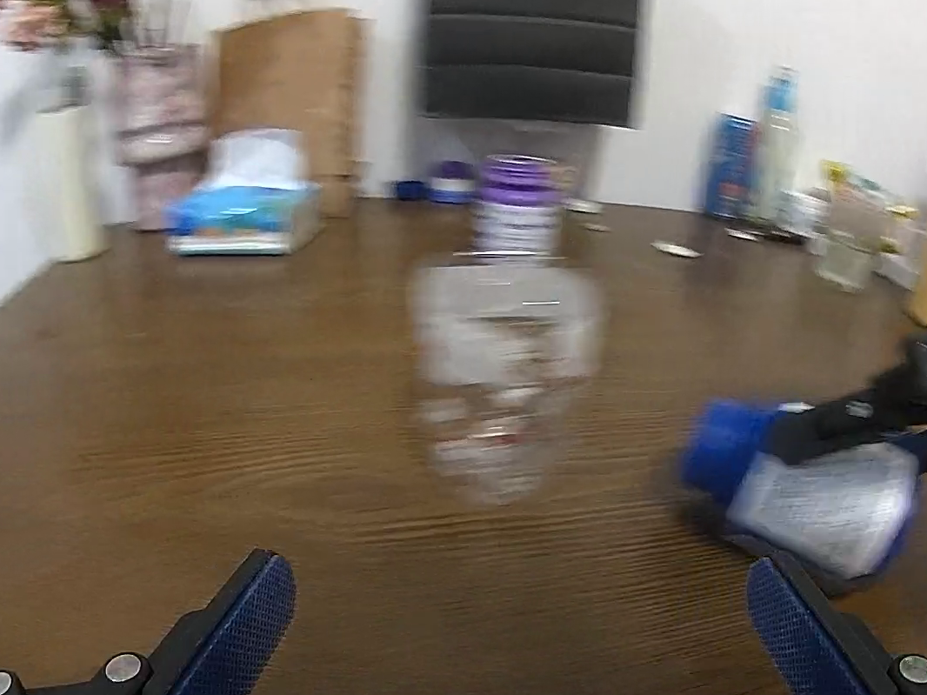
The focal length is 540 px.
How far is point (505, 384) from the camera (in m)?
0.192
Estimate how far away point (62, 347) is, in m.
0.310
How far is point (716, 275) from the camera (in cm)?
52.7
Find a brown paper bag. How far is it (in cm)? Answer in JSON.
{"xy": [288, 70], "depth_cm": 51.6}
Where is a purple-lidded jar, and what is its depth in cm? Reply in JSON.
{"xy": [520, 200], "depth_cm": 42.3}
